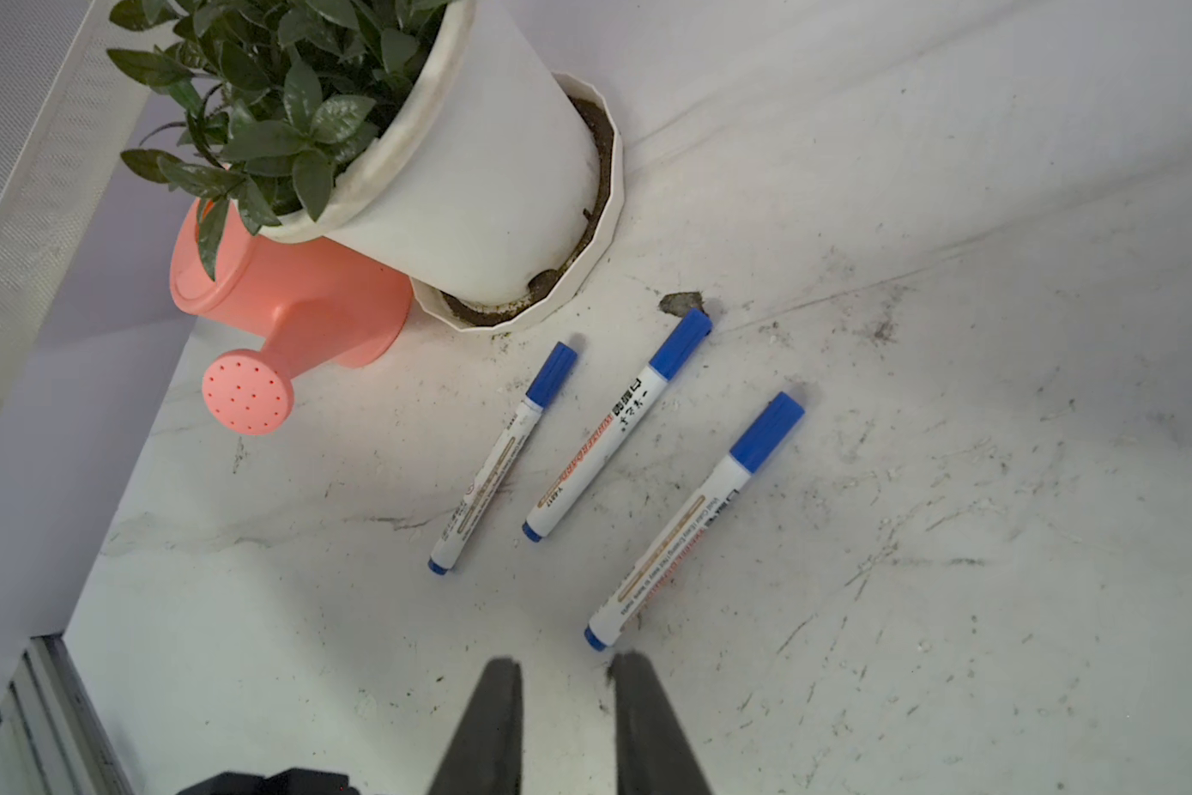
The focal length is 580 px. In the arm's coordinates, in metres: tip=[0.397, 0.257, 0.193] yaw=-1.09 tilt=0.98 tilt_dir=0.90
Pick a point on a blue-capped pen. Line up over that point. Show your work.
Blue-capped pen: at (547, 384)
Going straight down, the gripper lands at: (788, 650)
Gap right in the image: about -0.106 m
Gap up in the image: about 0.121 m
Image right, in the arm's axes = (cos(yaw), sin(yaw)) = (cos(-1.09), sin(-1.09)) = (0.462, -0.887)
Image up, in the arm's axes = (-sin(yaw), cos(yaw)) = (0.887, 0.462)
Move = gap right * image right + gap up * image up = -0.106 * (0.462, -0.887) + 0.121 * (0.887, 0.462) = (0.058, 0.150) m
Target = tip + move = (0.397, 0.257) + (0.058, 0.150) = (0.455, 0.407) m
Distance to move = sqrt(0.058^2 + 0.150^2) = 0.161 m
Lined up before the move (within 0.02 m)? 0.161 >= 0.02, so no
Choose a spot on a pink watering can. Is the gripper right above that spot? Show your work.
Pink watering can: at (318, 298)
Going straight down, the gripper lands at: (788, 650)
Gap right in the image: about -0.227 m
Gap up in the image: about 0.174 m
Image right, in the arm's axes = (cos(yaw), sin(yaw)) = (cos(-1.09), sin(-1.09)) = (0.462, -0.887)
Image up, in the arm's axes = (-sin(yaw), cos(yaw)) = (0.887, 0.462)
Move = gap right * image right + gap up * image up = -0.227 * (0.462, -0.887) + 0.174 * (0.887, 0.462) = (0.049, 0.282) m
Target = tip + move = (0.397, 0.257) + (0.049, 0.282) = (0.446, 0.539) m
Distance to move = sqrt(0.049^2 + 0.282^2) = 0.286 m
Lined up (within 0.02 m)? 0.286 >= 0.02, so no
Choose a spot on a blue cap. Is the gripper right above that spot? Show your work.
Blue cap: at (782, 416)
Going straight down, the gripper lands at: (788, 650)
Gap right in the image: about 0.013 m
Gap up in the image: about 0.085 m
Image right, in the arm's axes = (cos(yaw), sin(yaw)) = (cos(-1.09), sin(-1.09)) = (0.462, -0.887)
Image up, in the arm's axes = (-sin(yaw), cos(yaw)) = (0.887, 0.462)
Move = gap right * image right + gap up * image up = 0.013 * (0.462, -0.887) + 0.085 * (0.887, 0.462) = (0.081, 0.028) m
Target = tip + move = (0.397, 0.257) + (0.081, 0.028) = (0.478, 0.285) m
Distance to move = sqrt(0.081^2 + 0.028^2) = 0.086 m
Lined up (within 0.02 m)? 0.086 >= 0.02, so no
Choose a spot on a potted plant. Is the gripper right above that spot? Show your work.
Potted plant: at (393, 176)
Going straight down, the gripper lands at: (788, 650)
Gap right in the image: about -0.098 m
Gap up in the image: about 0.160 m
Image right, in the arm's axes = (cos(yaw), sin(yaw)) = (cos(-1.09), sin(-1.09)) = (0.462, -0.887)
Image up, in the arm's axes = (-sin(yaw), cos(yaw)) = (0.887, 0.462)
Move = gap right * image right + gap up * image up = -0.098 * (0.462, -0.887) + 0.160 * (0.887, 0.462) = (0.097, 0.161) m
Target = tip + move = (0.397, 0.257) + (0.097, 0.161) = (0.494, 0.418) m
Distance to move = sqrt(0.097^2 + 0.161^2) = 0.188 m
Lined up (within 0.02 m)? 0.188 >= 0.02, so no
